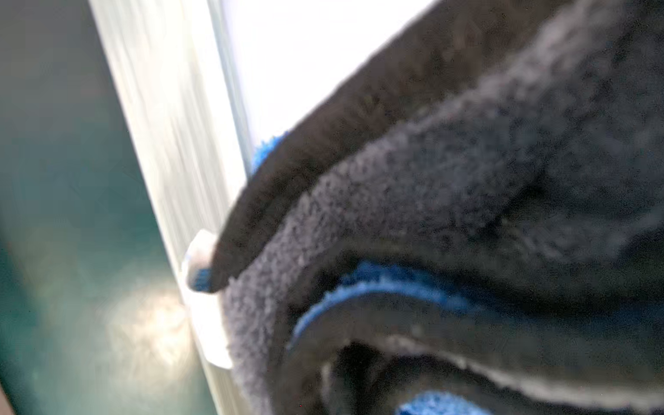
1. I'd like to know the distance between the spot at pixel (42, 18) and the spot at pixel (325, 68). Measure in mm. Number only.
71
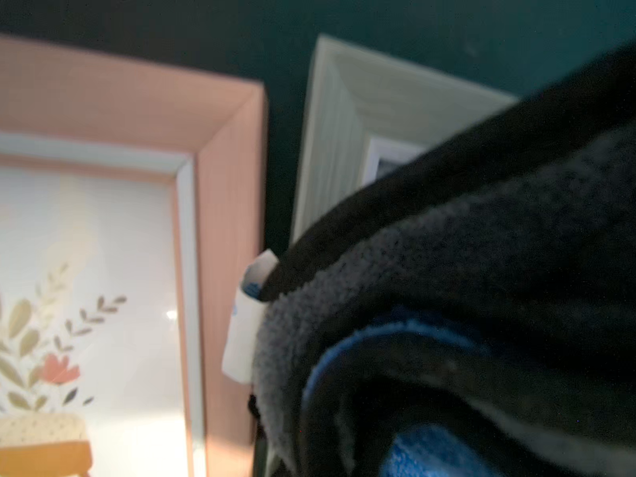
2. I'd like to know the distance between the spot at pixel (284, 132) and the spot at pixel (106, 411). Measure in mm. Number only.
116
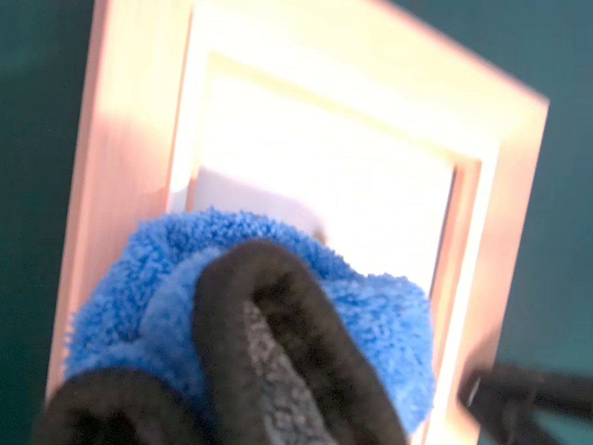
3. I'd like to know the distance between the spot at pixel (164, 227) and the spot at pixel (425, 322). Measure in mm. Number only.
59
